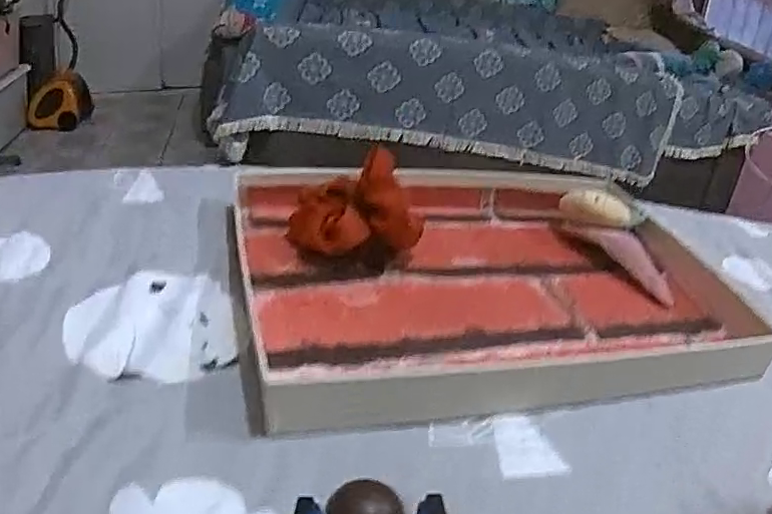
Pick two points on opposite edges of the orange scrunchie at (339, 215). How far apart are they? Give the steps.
Physical span ≈ 8.0 cm
Edge pixels: (296, 245), (403, 191)
Apparent span = √((403 - 296)² + (245 - 191)²) = 120 px
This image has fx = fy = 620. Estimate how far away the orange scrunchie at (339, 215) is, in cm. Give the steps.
Depth = focal length × physical span / apparent span = 620 × 8.0 / 120 = 41.3 cm
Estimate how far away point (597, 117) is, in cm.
161.3
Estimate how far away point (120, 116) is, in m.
2.841
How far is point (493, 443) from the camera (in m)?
0.294
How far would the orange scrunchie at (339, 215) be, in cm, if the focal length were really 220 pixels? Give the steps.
Depth = focal length × physical span / apparent span = 220 × 8.0 / 120 = 14.7 cm
